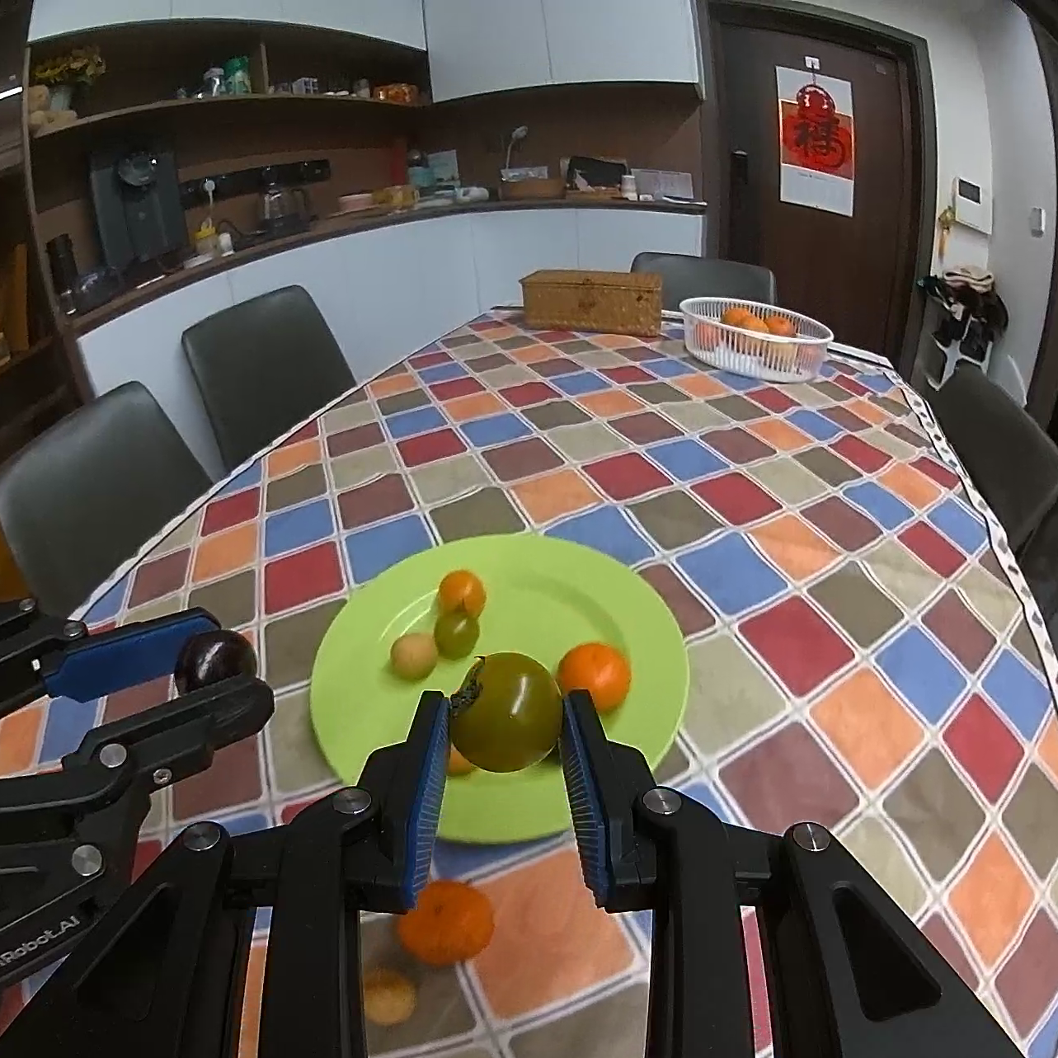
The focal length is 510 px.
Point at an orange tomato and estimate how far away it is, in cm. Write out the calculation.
Pixel: (595, 668)
Endpoints: (563, 656), (627, 692)
Span in pixels = √((627 − 563)² + (692 − 656)²) = 73 px
Real span ≈ 3.9 cm
Depth = focal length × real span / span in pixels = 510 × 3.9 / 73 = 27.2 cm
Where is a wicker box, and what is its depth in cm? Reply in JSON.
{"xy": [623, 303], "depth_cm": 78.3}
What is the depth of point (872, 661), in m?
0.28
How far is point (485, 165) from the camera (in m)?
1.69
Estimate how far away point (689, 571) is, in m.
0.35
